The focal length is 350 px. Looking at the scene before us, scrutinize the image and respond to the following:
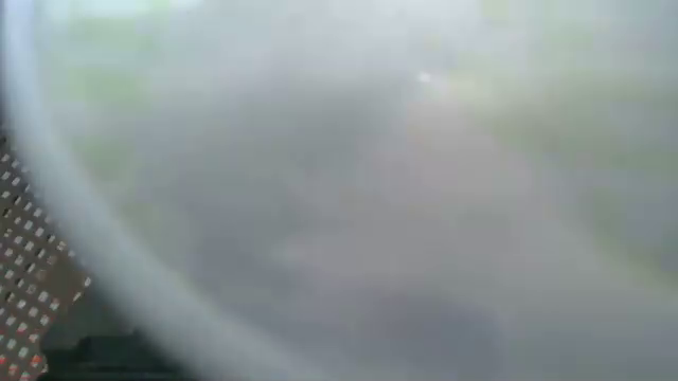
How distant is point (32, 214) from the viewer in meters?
0.258

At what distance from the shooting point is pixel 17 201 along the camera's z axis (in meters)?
0.263

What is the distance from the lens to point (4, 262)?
245 mm

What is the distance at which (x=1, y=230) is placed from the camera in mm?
252
